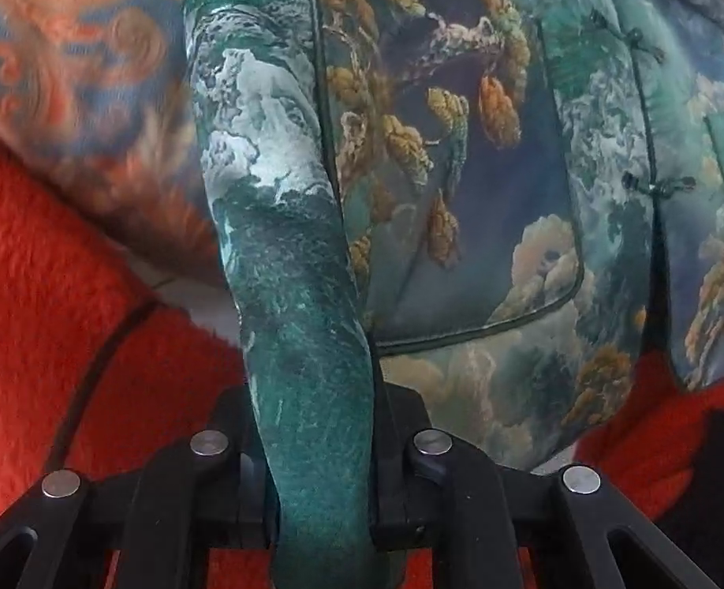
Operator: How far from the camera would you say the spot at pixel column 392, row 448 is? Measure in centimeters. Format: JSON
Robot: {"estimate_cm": 8}
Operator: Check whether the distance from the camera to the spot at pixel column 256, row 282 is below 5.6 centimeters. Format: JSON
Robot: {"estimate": false}
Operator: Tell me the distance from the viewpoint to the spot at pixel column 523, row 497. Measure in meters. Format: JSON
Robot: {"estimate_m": 0.07}
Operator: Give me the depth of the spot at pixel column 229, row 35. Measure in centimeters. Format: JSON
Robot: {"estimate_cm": 9}
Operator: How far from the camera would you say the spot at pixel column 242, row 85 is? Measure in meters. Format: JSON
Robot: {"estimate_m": 0.09}
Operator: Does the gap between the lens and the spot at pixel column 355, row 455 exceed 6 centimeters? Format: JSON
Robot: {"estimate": true}
